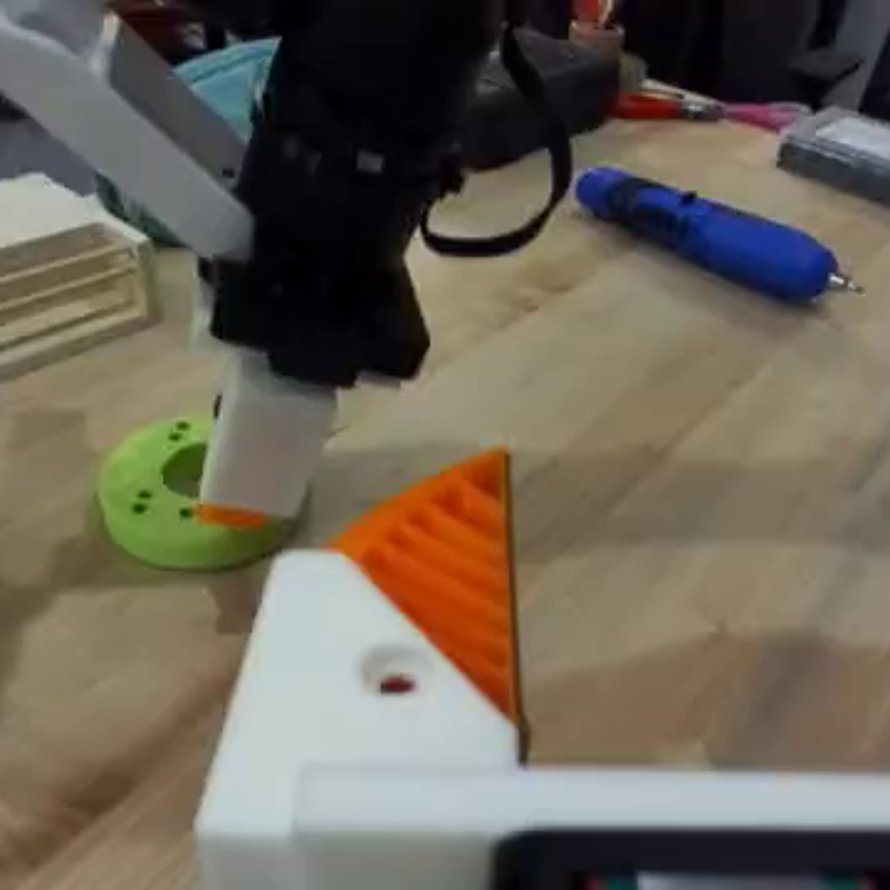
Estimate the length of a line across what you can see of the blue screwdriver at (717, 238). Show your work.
Real span ≈ 4.5 cm
Opposite edges: (706, 268), (729, 208)
Span in pixels = √((729 - 706)² + (268 - 208)²) = 64 px
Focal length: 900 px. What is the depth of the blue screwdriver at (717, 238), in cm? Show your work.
Depth = focal length · real span / span in pixels = 900 · 4.5 / 64 = 63.3 cm
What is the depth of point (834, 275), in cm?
61.5
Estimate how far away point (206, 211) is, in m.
0.26
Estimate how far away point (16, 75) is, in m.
0.23
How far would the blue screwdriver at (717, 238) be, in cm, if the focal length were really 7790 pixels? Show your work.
Depth = focal length · real span / span in pixels = 7790 · 4.5 / 64 = 547.7 cm
